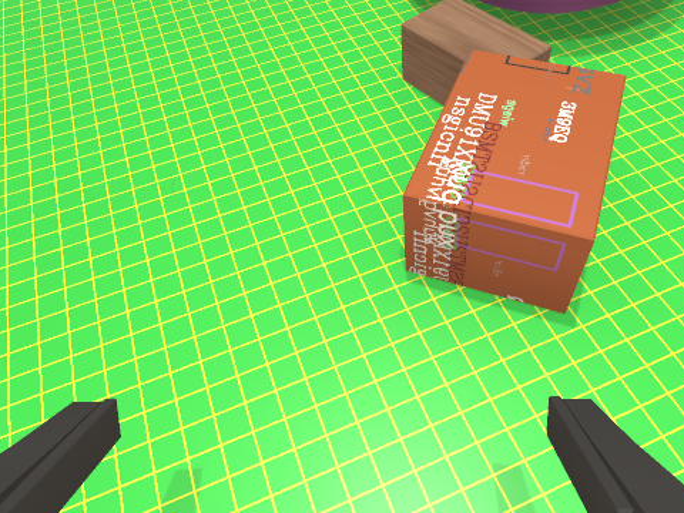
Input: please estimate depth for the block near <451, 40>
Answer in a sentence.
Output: I'd estimate 26.6 centimeters.
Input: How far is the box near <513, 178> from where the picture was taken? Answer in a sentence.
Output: That's 19.2 centimeters.
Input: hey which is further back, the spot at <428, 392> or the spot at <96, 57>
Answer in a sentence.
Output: I think the spot at <96, 57>.
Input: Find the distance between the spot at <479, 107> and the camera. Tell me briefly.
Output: Maybe 21.6 centimeters.
